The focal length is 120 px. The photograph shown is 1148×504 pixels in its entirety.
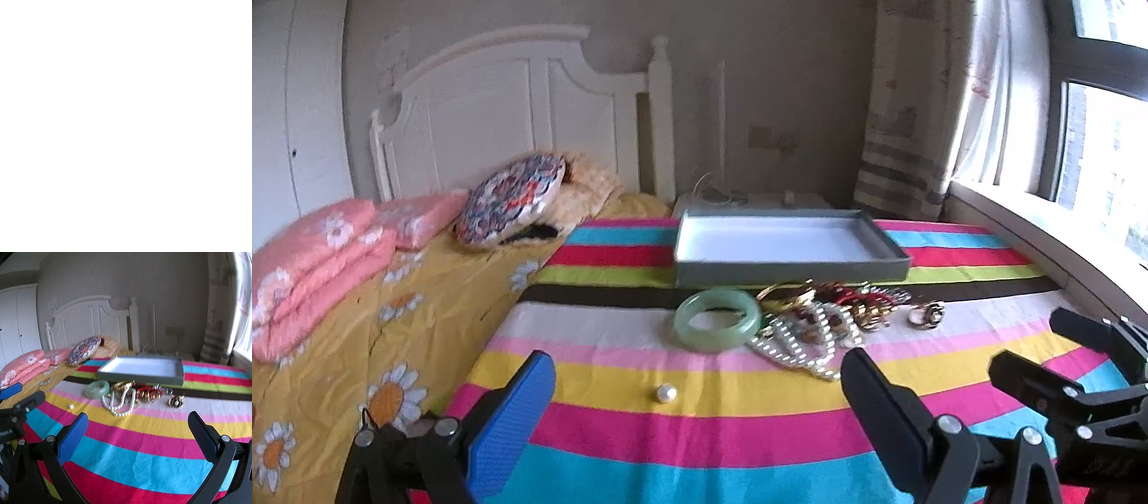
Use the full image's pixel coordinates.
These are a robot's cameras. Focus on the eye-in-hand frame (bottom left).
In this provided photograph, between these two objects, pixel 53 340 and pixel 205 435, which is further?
pixel 53 340

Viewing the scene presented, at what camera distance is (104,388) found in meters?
0.329

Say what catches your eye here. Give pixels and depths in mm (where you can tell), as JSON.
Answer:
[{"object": "small brooch", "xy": [176, 401], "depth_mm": 249}, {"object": "pale green bangle", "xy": [97, 389]}, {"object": "pearl necklace", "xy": [121, 405]}, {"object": "shallow grey box", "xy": [176, 379], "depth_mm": 323}, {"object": "single loose pearl", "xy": [70, 406], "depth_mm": 294}]

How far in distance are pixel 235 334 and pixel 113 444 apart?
2.366 ft

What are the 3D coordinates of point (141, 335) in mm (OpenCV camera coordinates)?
(144, -420, 1126)

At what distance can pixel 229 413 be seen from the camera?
196 millimetres

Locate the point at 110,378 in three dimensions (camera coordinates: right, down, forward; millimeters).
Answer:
(-54, 1, 403)

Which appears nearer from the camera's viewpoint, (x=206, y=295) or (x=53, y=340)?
(x=206, y=295)

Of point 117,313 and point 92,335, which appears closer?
point 117,313

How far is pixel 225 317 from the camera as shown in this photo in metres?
0.497

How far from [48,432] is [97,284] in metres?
1.426

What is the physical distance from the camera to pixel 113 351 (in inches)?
44.41

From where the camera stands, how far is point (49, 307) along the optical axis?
1.399 metres

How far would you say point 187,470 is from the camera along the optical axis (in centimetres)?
12.5

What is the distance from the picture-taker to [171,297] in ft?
2.767

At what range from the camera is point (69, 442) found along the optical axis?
7.1 cm

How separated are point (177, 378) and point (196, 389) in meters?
0.067

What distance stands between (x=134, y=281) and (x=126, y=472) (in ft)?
4.323
